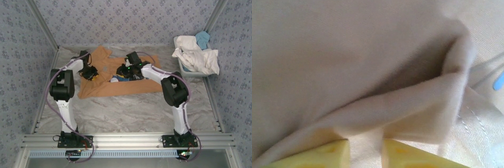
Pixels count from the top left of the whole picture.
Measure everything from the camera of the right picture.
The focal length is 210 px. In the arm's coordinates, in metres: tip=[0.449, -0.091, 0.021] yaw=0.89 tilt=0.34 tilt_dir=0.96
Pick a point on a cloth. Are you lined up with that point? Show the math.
Cloth: at (416, 109)
Going straight down, the gripper lands at: (363, 150)
Offset right in the image ≈ 0.021 m
Offset up in the image ≈ 0.021 m
Image right, in the arm's axes = (cos(yaw), sin(yaw)) = (cos(0.89), sin(0.89)) = (0.629, 0.777)
Image up, in the arm's axes = (-sin(yaw), cos(yaw)) = (-0.777, 0.629)
Move = offset right × image right + offset up × image up = 0.021 × (0.629, 0.777) + 0.021 × (-0.777, 0.629) = (-0.003, 0.030) m
Goal = tip + move = (0.449, -0.091) + (-0.003, 0.030) = (0.446, -0.061) m
Length of the move = √((-0.003)² + 0.030²) = 0.030 m
Lined up (within 0.02 m)? 0.030 ≥ 0.02, so no
